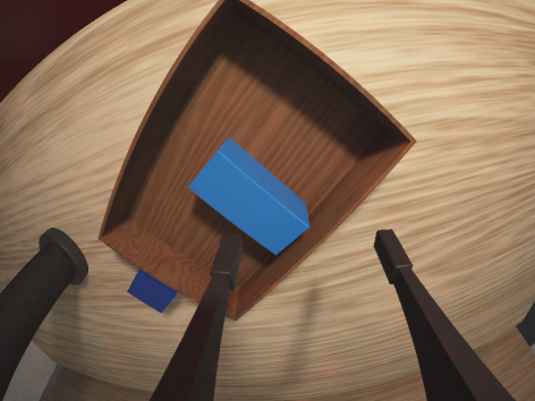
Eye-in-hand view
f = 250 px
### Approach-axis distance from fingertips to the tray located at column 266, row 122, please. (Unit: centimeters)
10.1

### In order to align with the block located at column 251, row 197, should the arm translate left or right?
left

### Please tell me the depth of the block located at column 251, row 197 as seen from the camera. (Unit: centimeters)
17.7

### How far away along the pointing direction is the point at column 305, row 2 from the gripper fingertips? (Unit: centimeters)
10.7

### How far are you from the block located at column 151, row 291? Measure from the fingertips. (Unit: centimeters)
19.6

